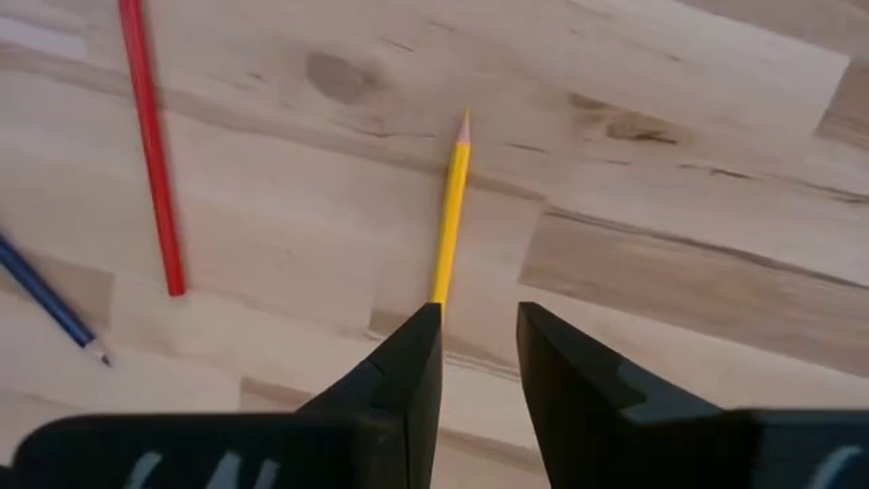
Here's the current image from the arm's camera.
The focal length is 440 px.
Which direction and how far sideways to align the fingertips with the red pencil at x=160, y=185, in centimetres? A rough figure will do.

Left 14 centimetres

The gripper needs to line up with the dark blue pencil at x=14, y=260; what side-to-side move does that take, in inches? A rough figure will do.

Left 9 inches

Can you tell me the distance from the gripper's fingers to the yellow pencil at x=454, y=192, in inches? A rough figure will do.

Around 4 inches

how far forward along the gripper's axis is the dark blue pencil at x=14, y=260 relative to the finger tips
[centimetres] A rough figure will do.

Around 10 centimetres

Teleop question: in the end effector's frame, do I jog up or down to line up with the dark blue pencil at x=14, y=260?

Down

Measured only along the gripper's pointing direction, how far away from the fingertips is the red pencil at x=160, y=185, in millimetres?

Around 100 millimetres

